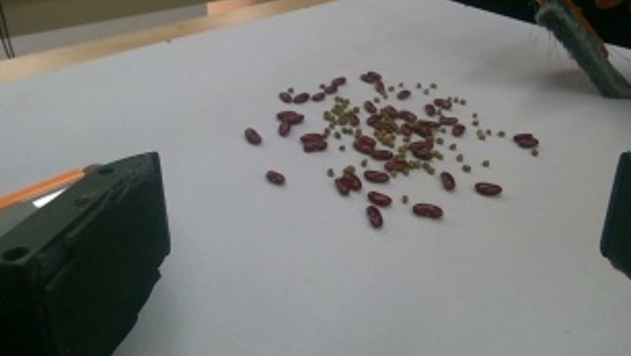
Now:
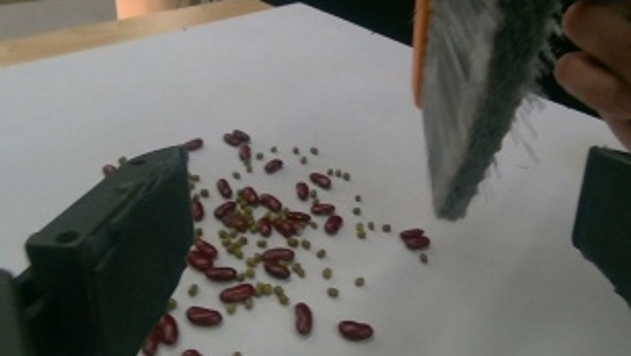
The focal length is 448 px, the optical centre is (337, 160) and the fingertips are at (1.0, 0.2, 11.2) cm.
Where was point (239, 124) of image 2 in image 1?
[371, 68]
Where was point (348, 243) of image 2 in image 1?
[472, 143]
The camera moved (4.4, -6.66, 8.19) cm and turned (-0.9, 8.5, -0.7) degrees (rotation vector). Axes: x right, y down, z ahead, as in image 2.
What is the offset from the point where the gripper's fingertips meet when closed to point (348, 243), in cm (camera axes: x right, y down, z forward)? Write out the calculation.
In image 1: (472, 143)
Lens distortion: small
With the camera's turn undone = (472, 143) rotated by (0.9, -8.5, 0.7) degrees = (402, 138)
Disparity in y = 138 - 243 = -105 px
Pixels from centre = 138 - 160 = -22 px
Depth = (focal length * move down - pixels from centre * move ahead) / disparity = (448 * (-6.66) - (-22) * 8.19) / (-105) = (-2983.68 - (-180.18)) / (-105) = -2803.5 / (-105) = 26.7 cm
Right of the camera = (x - centre x) * depth / focal length = (348 - 337) * 26.7 / 448 = 0.7 cm
Down from the camera = (y - centre y) * depth / focal length = (243 - 160) * 26.7 / 448 = 4.9 cm
From the fingertips = (right, down, depth) - fingertips = (0.7, 4.9, 26.7) - (1.0, 0.2, 11.2) = (-0.3, 4.7, 15.5) cm
Would the fingertips close on that exact spot? no
